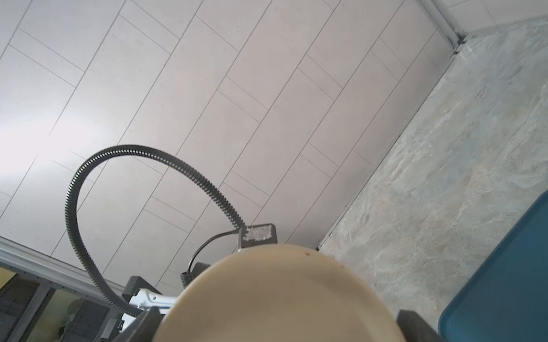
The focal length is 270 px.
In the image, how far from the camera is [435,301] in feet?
1.388

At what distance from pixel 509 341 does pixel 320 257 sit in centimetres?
40.9

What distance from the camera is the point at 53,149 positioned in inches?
24.25

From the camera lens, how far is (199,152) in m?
0.679

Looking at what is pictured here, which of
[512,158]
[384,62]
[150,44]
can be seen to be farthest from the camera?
[384,62]

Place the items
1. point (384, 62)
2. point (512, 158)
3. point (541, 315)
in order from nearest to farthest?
point (541, 315), point (512, 158), point (384, 62)

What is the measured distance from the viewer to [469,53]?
626 mm

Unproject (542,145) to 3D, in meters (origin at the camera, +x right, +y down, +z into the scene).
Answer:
(0.413, -0.037, 0.405)

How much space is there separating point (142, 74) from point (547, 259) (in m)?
0.768

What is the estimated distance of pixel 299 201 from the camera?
0.760 metres

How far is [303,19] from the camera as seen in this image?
639 mm

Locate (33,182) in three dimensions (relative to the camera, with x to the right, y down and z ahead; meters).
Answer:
(-0.555, 0.023, 0.625)

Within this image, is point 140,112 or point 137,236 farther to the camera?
point 137,236

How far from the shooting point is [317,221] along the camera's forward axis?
2.585 feet

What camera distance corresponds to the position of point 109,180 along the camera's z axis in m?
0.655

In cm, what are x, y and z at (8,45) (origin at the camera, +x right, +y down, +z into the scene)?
(-54.1, -24.1, 55.2)

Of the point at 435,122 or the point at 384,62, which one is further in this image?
the point at 384,62

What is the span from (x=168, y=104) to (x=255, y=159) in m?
0.244

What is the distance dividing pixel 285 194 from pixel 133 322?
0.667 m

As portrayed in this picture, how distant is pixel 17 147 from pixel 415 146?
0.902 meters

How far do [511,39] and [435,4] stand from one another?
0.643ft

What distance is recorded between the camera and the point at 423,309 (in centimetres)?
43.3

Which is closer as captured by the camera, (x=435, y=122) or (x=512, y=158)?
(x=512, y=158)
